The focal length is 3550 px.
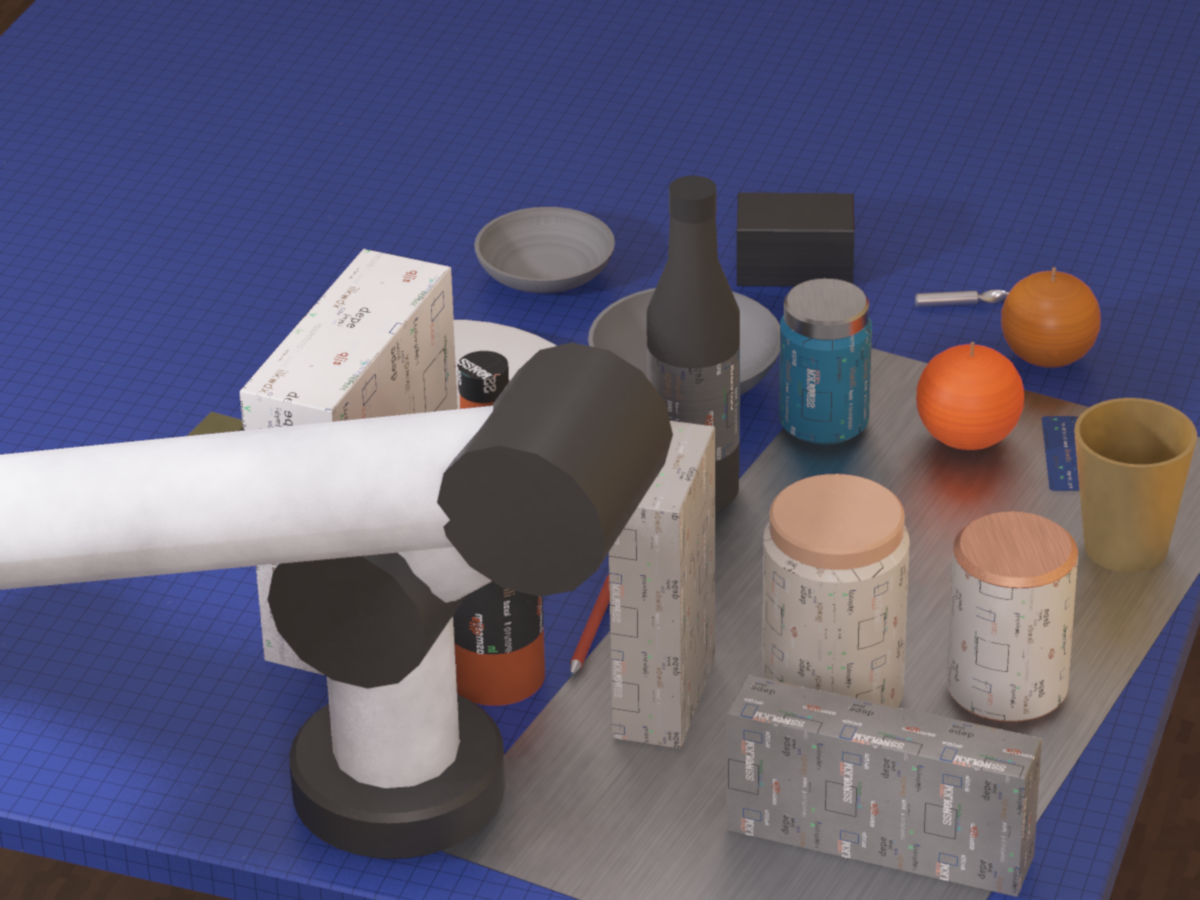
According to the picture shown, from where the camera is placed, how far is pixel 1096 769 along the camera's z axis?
2.111 metres

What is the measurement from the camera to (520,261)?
2.580 meters

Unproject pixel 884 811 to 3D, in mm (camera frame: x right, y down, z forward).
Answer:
(162, 206, 2018)

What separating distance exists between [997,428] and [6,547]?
724mm

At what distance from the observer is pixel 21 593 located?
2.272 meters

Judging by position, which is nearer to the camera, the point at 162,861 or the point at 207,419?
the point at 162,861

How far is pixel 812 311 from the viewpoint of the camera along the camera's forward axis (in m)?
2.340

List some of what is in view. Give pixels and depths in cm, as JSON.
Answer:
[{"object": "can", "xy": [1011, 616], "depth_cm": 209.5}, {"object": "jar", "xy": [825, 361], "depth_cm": 234.3}]

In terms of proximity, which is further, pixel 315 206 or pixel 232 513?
pixel 315 206

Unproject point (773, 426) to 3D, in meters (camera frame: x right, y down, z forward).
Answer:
(0.118, -0.016, 2.409)

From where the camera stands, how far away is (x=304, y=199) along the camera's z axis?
266.5cm

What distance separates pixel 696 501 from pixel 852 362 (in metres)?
0.309

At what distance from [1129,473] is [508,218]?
0.581 metres

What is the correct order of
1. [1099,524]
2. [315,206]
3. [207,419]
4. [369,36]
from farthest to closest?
[369,36] > [315,206] > [207,419] > [1099,524]

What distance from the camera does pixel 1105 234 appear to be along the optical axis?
260.3cm

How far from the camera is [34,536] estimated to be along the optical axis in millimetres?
1925

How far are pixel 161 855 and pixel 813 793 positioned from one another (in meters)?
0.383

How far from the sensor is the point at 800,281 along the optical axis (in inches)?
100.35
